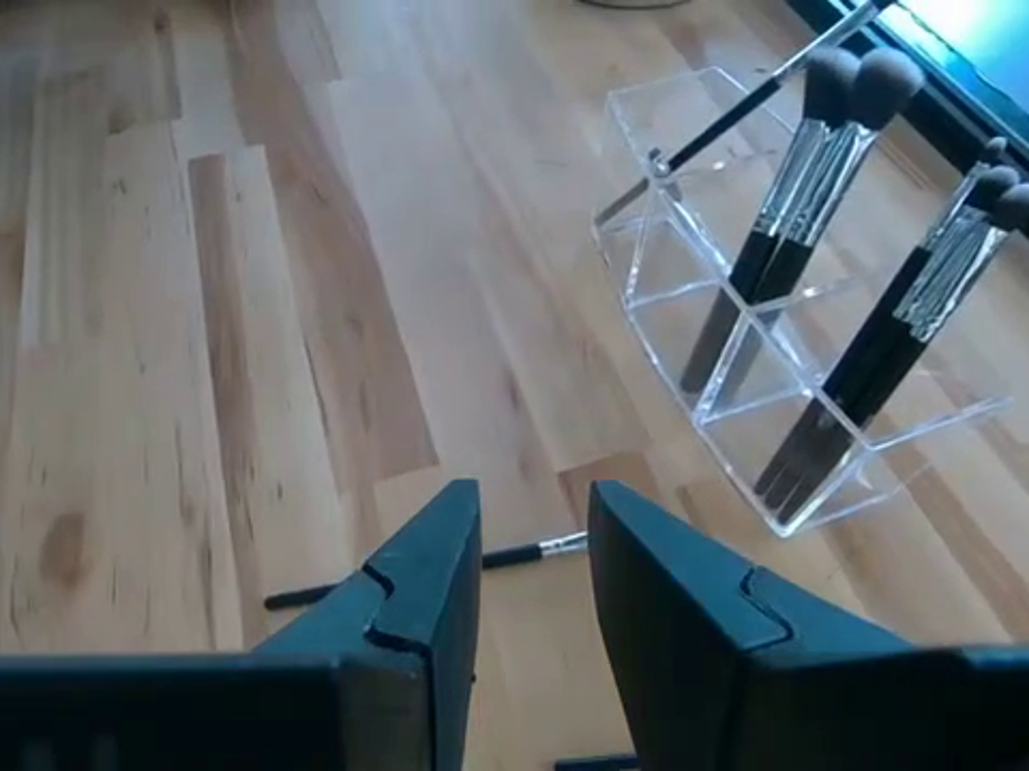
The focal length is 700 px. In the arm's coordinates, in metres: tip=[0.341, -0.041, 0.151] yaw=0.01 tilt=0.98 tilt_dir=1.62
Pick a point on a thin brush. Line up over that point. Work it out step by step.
Thin brush: pixel (834, 65)
Going straight down, the gripper lands at: (538, 710)
Error right in the picture ≈ 0.116 m
Error up in the picture ≈ 0.192 m
Picture right, in the arm's axes = (cos(yaw), sin(yaw)) = (cos(0.01), sin(0.01)) = (1.000, 0.010)
Picture up, in the arm's axes = (-sin(yaw), cos(yaw)) = (-0.010, 1.000)
Move = error right × picture right + error up × picture up = 0.116 × (1.000, 0.010) + 0.192 × (-0.010, 1.000) = (0.114, 0.193) m
New position = tip + move = (0.341, -0.041) + (0.114, 0.193) = (0.455, 0.152) m
Distance to move = √(0.114² + 0.193²) = 0.224 m
Already lined up (within 0.02 m)? 0.224 ≥ 0.02, so no
